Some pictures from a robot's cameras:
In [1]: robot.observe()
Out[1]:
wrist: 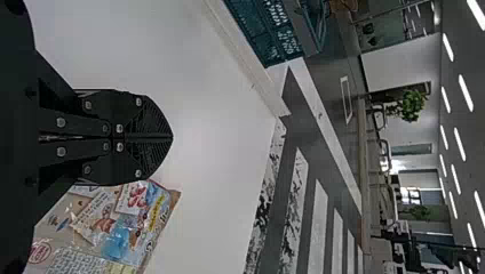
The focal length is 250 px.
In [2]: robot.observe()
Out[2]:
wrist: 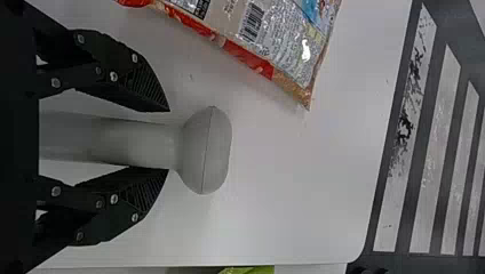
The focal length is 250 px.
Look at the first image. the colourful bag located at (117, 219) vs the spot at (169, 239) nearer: colourful bag located at (117, 219)
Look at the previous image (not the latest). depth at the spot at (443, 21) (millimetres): 8054
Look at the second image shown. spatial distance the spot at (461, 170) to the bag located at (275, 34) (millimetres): 4148
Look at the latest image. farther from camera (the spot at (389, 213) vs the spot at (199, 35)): spot at (389, 213)
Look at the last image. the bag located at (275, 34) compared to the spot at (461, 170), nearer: bag located at (275, 34)
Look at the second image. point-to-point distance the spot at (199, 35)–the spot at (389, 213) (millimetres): 2397
